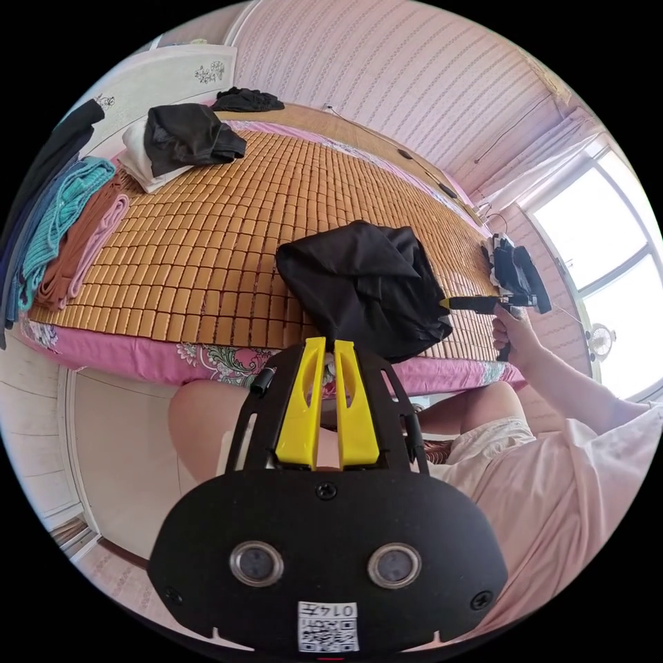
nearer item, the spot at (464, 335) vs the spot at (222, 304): the spot at (222, 304)
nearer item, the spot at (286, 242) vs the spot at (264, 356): the spot at (264, 356)
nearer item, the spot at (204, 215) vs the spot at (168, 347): the spot at (168, 347)
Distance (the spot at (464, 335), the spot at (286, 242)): 489 millimetres
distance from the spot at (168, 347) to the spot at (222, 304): 101 millimetres
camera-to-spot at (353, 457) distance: 60 millimetres
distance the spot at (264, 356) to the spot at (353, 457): 227 millimetres
